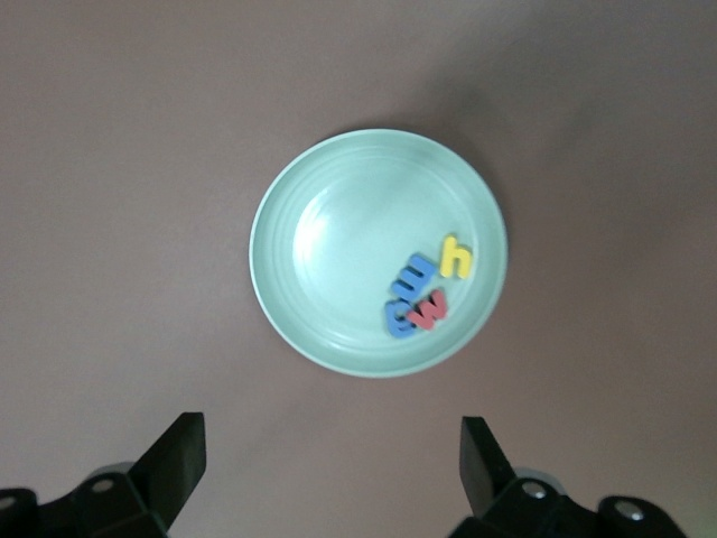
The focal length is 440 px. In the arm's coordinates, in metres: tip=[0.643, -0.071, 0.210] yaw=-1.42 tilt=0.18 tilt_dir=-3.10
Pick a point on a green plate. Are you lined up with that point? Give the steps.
Green plate: at (370, 198)
Spot straight below the gripper: (354, 280)
Offset right in the picture: about 0.015 m
Offset up in the picture: about 0.070 m
Picture right, in the arm's axes = (cos(yaw), sin(yaw)) = (cos(-1.42), sin(-1.42)) = (0.150, -0.989)
Picture up, in the arm's axes = (-sin(yaw), cos(yaw)) = (0.989, 0.150)
Move = offset right * picture right + offset up * picture up = 0.015 * (0.150, -0.989) + 0.070 * (0.989, 0.150) = (0.071, -0.004) m
New position = tip + move = (0.643, -0.071) + (0.071, -0.004) = (0.714, -0.075) m
Distance to move = sqrt(0.071^2 + (-0.004)^2) = 0.071 m
Lined up (within 0.02 m)? 0.071 >= 0.02, so no
